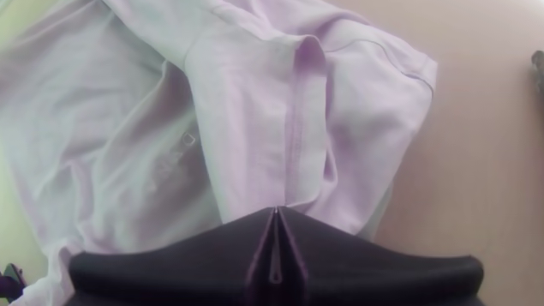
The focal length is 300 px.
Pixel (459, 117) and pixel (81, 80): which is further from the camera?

pixel (81, 80)

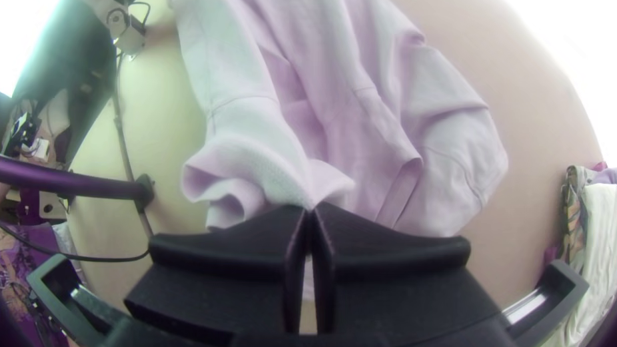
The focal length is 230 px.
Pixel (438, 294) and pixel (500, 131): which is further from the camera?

pixel (500, 131)

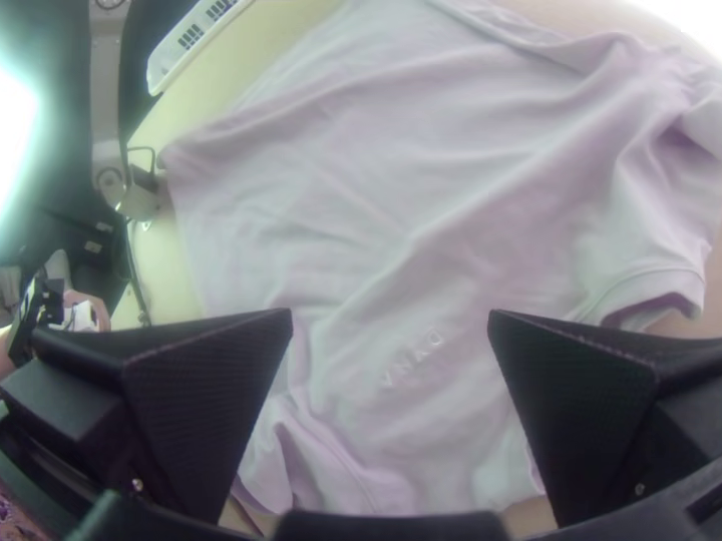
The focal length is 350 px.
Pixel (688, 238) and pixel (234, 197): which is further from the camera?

pixel (234, 197)

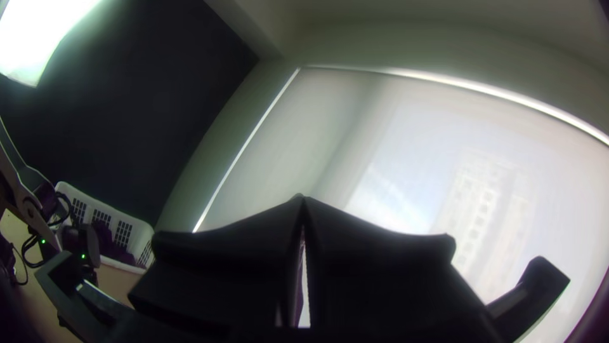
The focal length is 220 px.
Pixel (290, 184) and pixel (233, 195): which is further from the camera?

pixel (233, 195)

